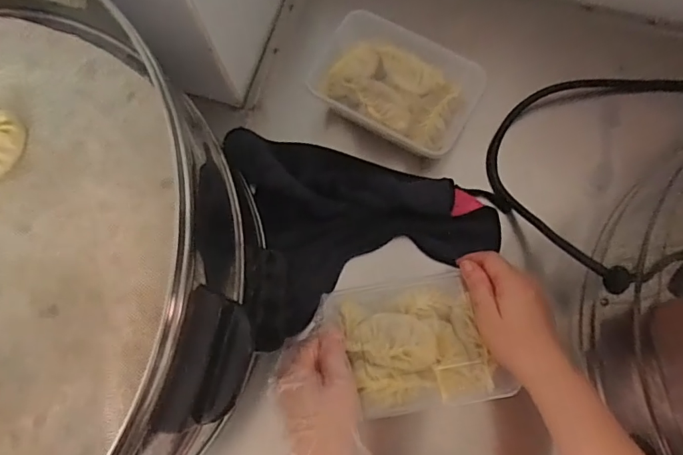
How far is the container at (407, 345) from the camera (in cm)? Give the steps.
Edge pixels: (362, 410), (520, 384)
True span ≈ 15.1 cm
Apparent span = sqrt((520 - 362)^2 + (410 - 384)^2) = 160 px
Focal length ≈ 480 px
Distance from the camera = focal length * true span / apparent span = 480 * 15.1 / 160 = 45.3 cm
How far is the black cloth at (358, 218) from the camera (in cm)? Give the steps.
Edge pixels: (262, 234), (501, 234)
True span ≈ 24.0 cm
Apparent span = 501 - 262 = 239 px
Distance from the camera = focal length * true span / apparent span = 480 * 24.0 / 239 = 48.2 cm
